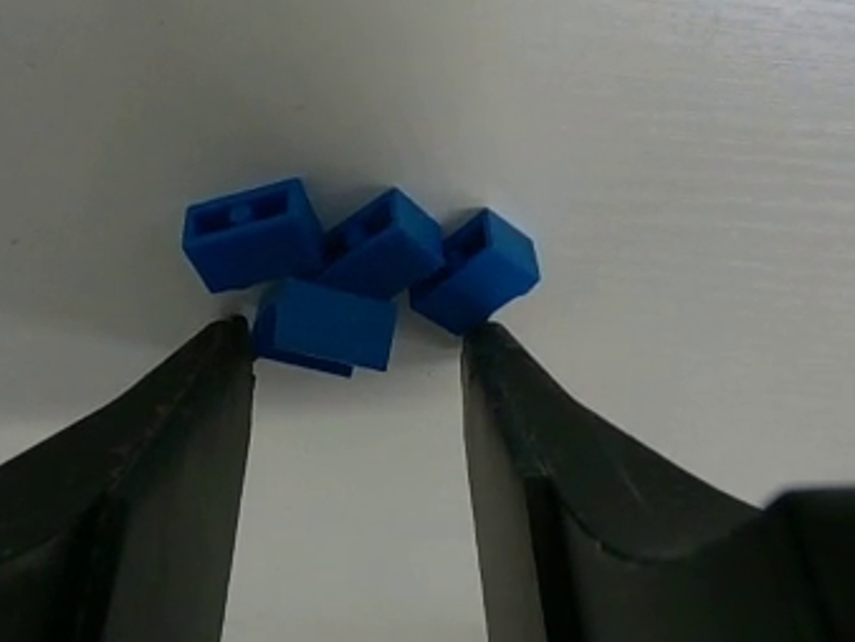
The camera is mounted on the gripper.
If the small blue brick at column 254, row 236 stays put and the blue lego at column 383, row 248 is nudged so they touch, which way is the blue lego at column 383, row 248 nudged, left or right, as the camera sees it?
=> left
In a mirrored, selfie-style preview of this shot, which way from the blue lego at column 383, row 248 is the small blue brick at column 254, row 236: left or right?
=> right
